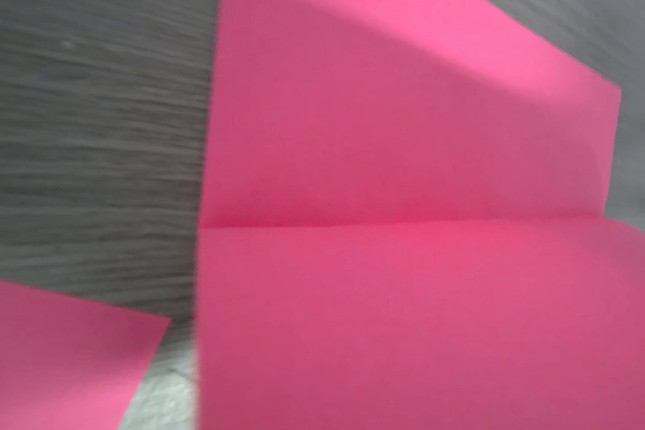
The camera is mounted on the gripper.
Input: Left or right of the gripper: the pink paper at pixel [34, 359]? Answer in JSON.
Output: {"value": "left"}
